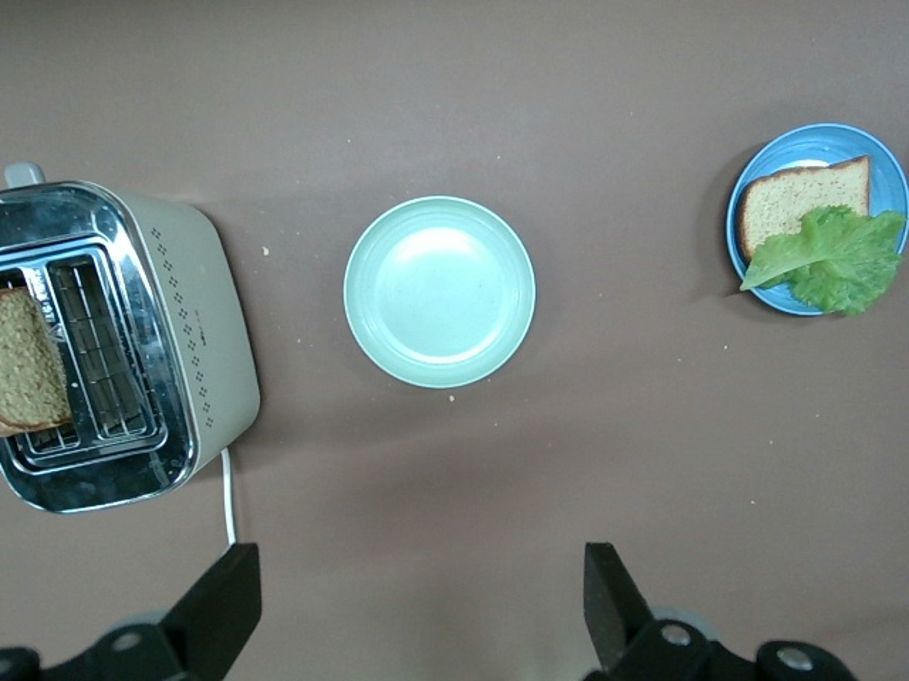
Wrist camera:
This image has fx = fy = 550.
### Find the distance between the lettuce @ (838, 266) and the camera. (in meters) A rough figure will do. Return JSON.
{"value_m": 0.57}

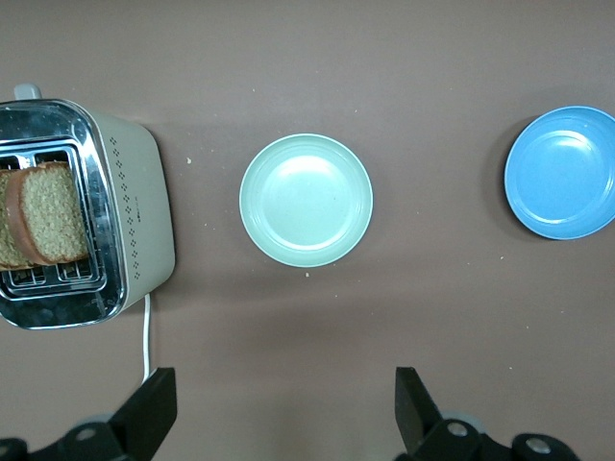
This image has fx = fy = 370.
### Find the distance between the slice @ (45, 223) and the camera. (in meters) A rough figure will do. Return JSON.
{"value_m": 0.38}

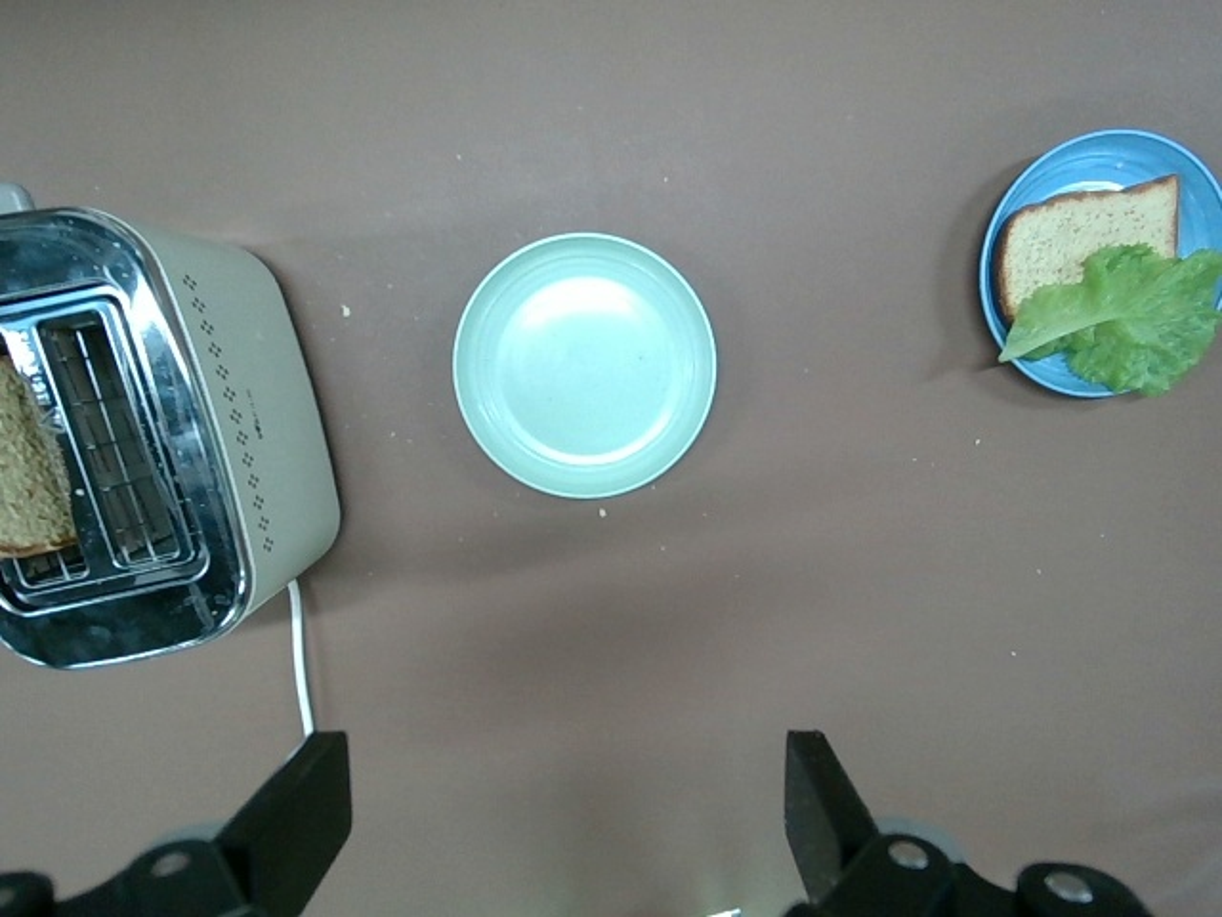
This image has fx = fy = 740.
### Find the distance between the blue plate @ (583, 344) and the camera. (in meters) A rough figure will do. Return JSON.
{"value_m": 0.57}

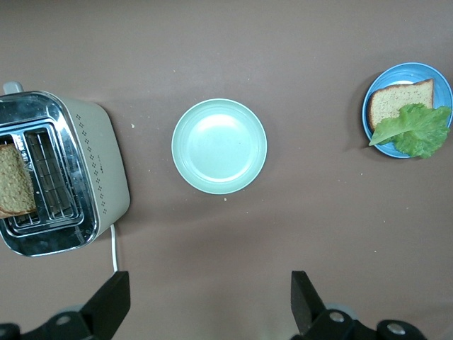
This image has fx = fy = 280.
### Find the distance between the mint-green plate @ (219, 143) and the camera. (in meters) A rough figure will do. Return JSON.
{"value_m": 0.59}

